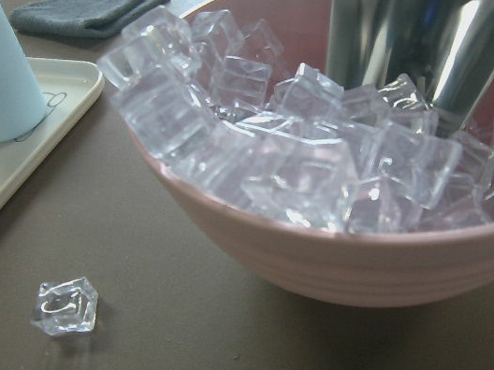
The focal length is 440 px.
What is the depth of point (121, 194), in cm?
27.8
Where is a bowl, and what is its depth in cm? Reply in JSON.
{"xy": [388, 270], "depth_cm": 11.7}
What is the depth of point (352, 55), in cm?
20.0
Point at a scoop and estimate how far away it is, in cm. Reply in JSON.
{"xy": [440, 24], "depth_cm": 17.7}
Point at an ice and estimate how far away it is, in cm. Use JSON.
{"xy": [65, 305], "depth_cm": 22.9}
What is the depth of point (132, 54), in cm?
15.4
